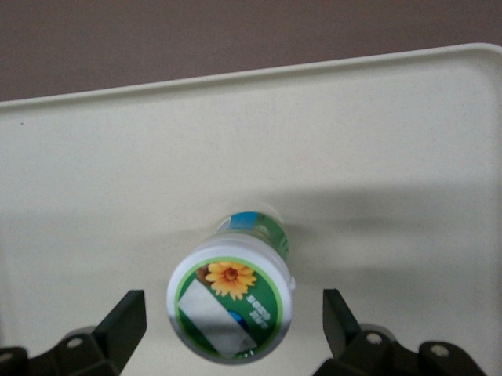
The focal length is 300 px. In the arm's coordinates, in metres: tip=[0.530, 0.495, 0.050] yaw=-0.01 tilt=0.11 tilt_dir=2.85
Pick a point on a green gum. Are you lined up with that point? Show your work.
Green gum: pixel (233, 304)
Where the gripper would land: (235, 292)
Gap right in the picture ≈ 0.004 m
Gap up in the picture ≈ 0.007 m, after correcting for the viewing angle (in raw pixels, the point is below the landing spot)
Picture right, in the arm's axes = (cos(yaw), sin(yaw)) = (cos(-0.01), sin(-0.01)) = (1.000, -0.010)
Picture up, in the arm's axes = (-sin(yaw), cos(yaw)) = (0.010, 1.000)
Move = gap right × picture right + gap up × picture up = 0.004 × (1.000, -0.010) + 0.007 × (0.010, 1.000) = (0.004, 0.007) m
Target = tip + move = (0.530, 0.495) + (0.004, 0.007) = (0.534, 0.502) m
Length of the move = √(0.004² + 0.007²) = 0.008 m
Lined up (within 0.02 m)? 0.008 < 0.02, so yes
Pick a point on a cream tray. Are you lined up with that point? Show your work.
Cream tray: pixel (393, 157)
Where the gripper would land: (235, 292)
Gap right in the picture ≈ 0.094 m
Gap up in the picture ≈ 0.067 m
Picture right, in the arm's axes = (cos(yaw), sin(yaw)) = (cos(-0.01), sin(-0.01)) = (1.000, -0.010)
Picture up, in the arm's axes = (-sin(yaw), cos(yaw)) = (0.010, 1.000)
Move = gap right × picture right + gap up × picture up = 0.094 × (1.000, -0.010) + 0.067 × (0.010, 1.000) = (0.095, 0.066) m
Target = tip + move = (0.530, 0.495) + (0.095, 0.066) = (0.625, 0.561) m
Length of the move = √(0.095² + 0.066²) = 0.116 m
Lined up (within 0.02 m)? 0.116 ≥ 0.02, so no
